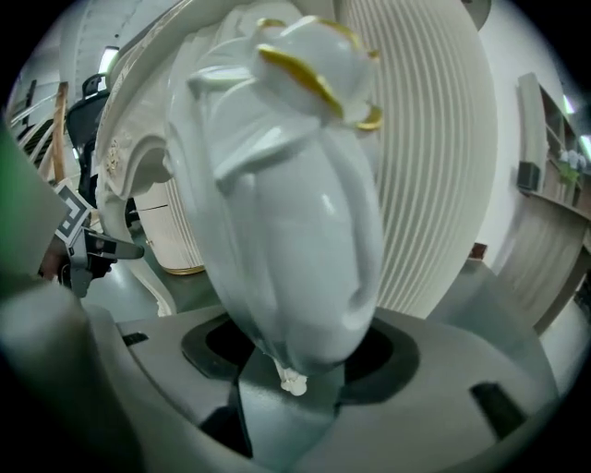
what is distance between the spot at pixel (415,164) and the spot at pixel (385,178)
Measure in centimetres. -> 4.1 centimetres
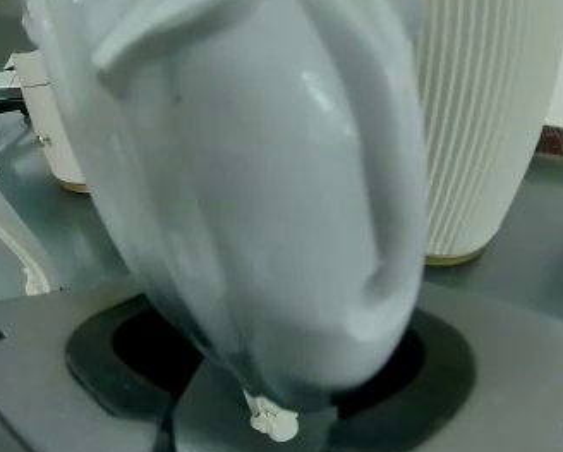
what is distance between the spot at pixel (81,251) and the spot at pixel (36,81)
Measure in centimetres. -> 28.5 centimetres
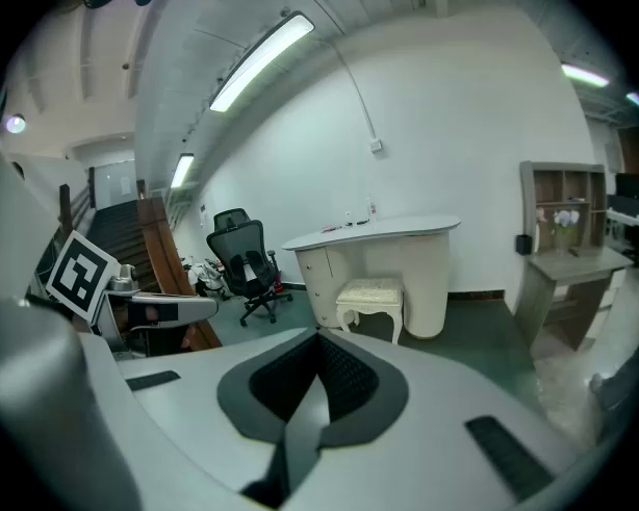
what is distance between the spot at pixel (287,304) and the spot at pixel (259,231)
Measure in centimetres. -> 89.1 centimetres
